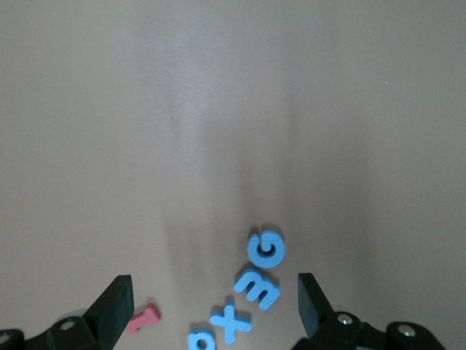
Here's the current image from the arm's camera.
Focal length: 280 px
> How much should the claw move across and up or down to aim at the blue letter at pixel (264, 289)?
Slide 0.038m to the right and 0.049m down.
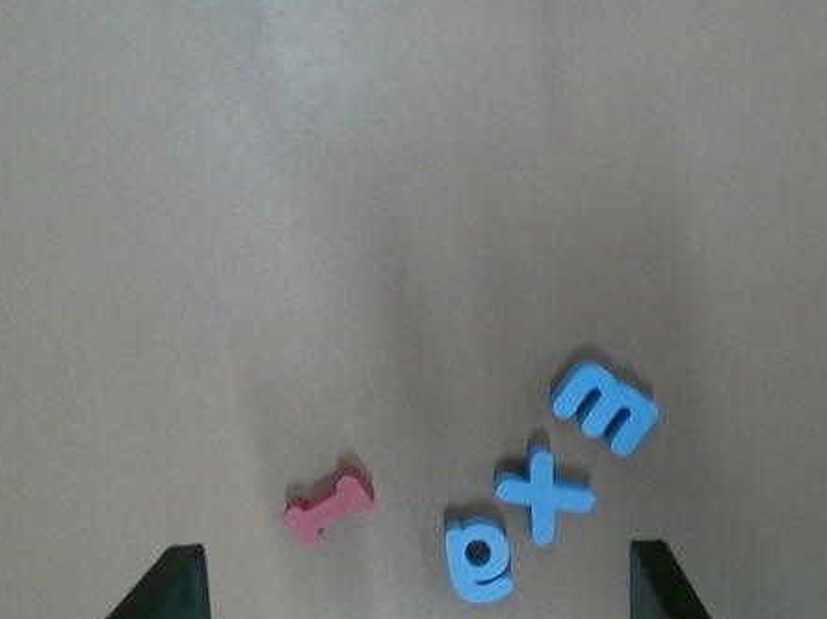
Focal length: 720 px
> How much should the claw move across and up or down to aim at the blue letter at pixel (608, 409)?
Slide 0.065m to the right and 0.004m up.
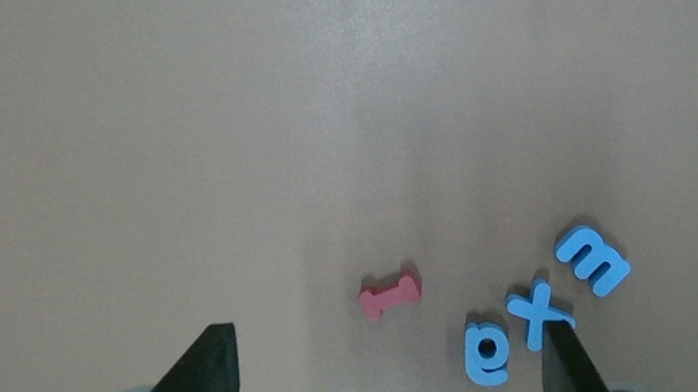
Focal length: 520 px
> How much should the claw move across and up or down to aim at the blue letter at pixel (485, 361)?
Slide 0.045m to the right and 0.073m down.
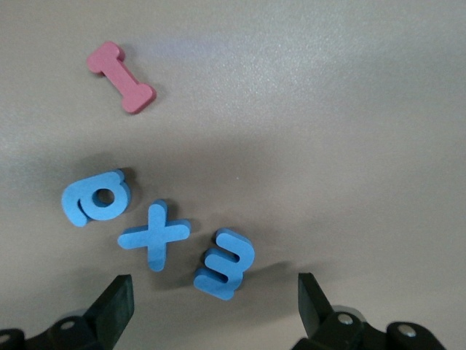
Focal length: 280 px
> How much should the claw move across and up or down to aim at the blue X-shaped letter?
Slide 0.032m to the left and 0.029m up.
